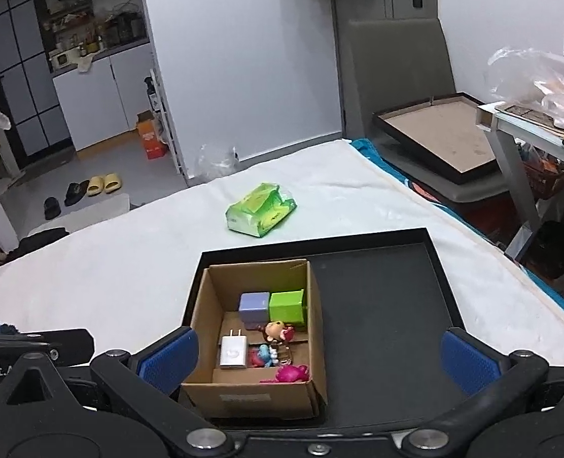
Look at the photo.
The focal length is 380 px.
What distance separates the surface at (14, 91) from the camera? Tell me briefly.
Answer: I'd estimate 95.7 inches.
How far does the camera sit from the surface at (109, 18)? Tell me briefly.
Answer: Depth: 93.6 inches.
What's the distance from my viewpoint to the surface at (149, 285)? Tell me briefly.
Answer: 26.1 inches, roughly.
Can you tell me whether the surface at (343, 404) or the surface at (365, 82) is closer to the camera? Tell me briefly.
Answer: Looks like the surface at (343, 404).
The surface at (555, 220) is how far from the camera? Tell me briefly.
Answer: I'd estimate 32.8 inches.
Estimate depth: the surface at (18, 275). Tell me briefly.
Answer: The depth is 30.0 inches.
